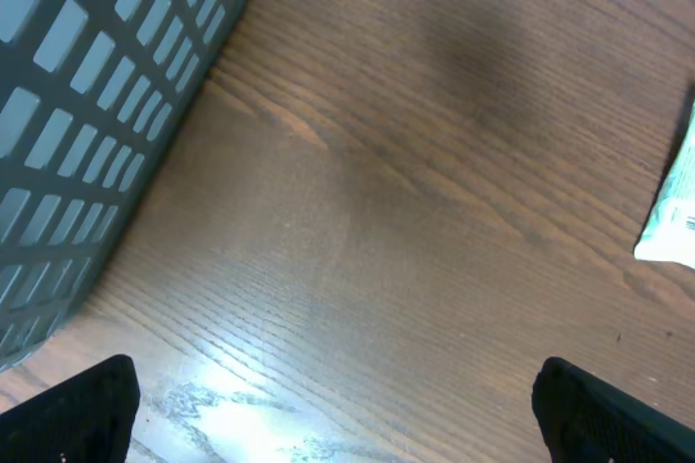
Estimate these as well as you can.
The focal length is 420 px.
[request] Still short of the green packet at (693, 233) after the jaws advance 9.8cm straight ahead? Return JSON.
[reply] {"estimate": true}
